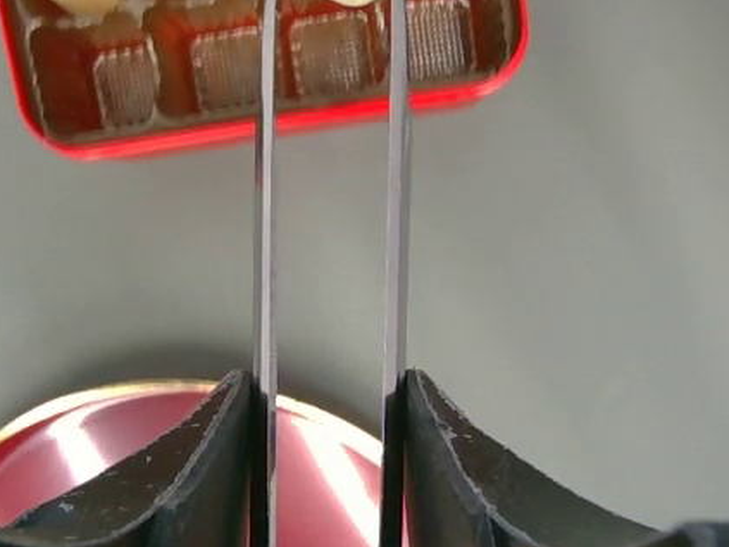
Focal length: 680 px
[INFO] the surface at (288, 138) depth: 0.296 m.
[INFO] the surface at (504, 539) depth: 0.063 m.
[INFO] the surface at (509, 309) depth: 0.305 m.
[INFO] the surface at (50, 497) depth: 0.315 m.
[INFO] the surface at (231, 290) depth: 0.306 m.
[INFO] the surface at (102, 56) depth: 0.287 m.
